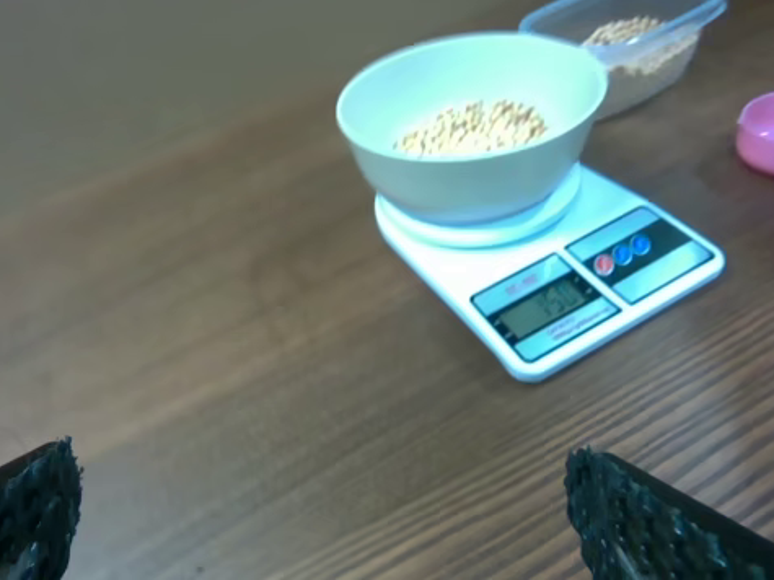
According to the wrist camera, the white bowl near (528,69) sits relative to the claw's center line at 4.7 cm up.
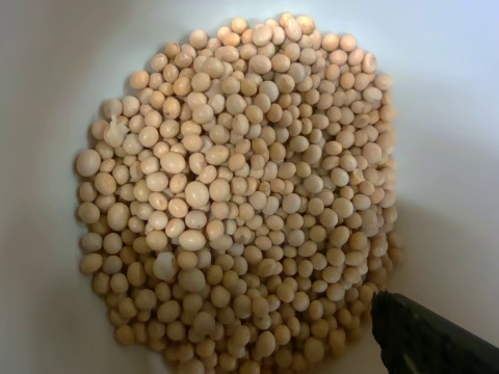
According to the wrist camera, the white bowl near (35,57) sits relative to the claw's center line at 6.6 cm up.
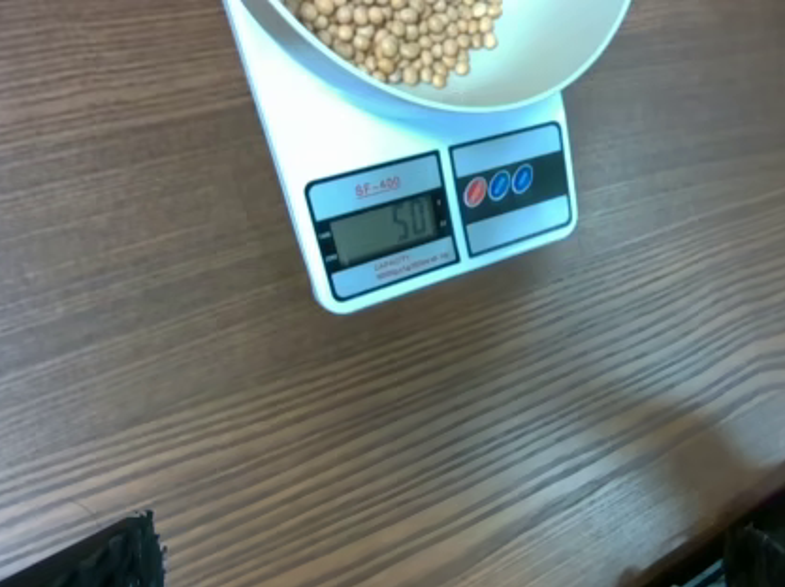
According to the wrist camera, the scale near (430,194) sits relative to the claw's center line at 0.6 cm up.
